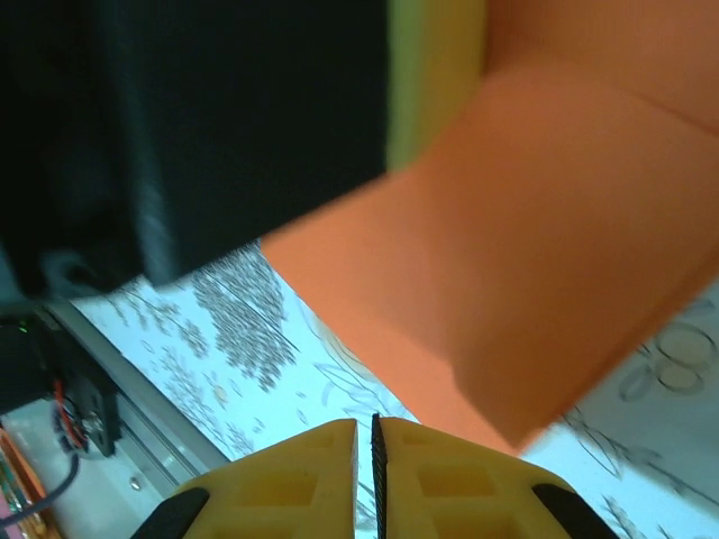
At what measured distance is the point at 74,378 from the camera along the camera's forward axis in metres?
0.306

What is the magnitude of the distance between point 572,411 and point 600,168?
5.2cm

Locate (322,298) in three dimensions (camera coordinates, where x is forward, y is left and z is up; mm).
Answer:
(135, 12, -9)

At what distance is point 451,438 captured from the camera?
7.8 cm

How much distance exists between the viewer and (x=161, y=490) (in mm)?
281

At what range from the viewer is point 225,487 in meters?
0.062

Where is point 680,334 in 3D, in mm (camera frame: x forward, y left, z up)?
(78, -57, -12)

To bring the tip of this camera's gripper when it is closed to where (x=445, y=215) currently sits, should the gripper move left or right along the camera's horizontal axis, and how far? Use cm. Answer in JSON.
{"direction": "right", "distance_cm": 1.8}

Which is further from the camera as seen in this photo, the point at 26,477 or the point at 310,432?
the point at 26,477

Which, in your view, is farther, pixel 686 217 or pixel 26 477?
pixel 26 477

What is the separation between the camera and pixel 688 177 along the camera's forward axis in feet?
0.234

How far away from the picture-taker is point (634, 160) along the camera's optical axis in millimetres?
75

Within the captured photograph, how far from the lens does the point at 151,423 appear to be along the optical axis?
0.264 m

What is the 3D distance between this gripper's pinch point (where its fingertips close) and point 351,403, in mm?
48

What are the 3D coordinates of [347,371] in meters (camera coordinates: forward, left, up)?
(0.138, 0.005, -0.032)

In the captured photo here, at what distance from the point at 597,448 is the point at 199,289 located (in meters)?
0.149

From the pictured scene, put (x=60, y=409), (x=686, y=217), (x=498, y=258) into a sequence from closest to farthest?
(x=686, y=217) < (x=498, y=258) < (x=60, y=409)

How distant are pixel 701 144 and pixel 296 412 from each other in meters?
0.142

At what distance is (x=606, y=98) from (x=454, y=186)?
33 mm

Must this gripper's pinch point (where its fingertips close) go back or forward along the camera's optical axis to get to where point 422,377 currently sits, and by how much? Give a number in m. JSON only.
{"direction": "forward", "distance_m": 0.026}

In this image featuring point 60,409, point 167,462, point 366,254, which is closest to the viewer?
point 366,254

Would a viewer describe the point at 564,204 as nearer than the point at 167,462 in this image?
Yes

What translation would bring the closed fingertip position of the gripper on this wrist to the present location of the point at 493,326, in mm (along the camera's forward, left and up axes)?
(8, -29, 22)

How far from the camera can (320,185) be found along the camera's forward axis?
2.30 inches

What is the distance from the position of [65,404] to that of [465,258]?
0.360 metres

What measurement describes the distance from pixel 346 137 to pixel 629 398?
7.6 cm

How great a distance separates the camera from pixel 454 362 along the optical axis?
111 millimetres
